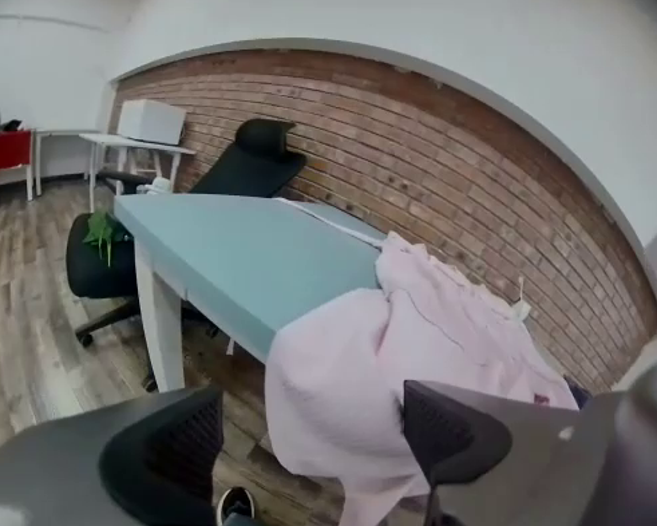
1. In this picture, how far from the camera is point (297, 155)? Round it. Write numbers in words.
seventy-five centimetres
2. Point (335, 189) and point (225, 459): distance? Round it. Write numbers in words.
one hundred thirteen centimetres
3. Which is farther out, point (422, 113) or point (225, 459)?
point (422, 113)
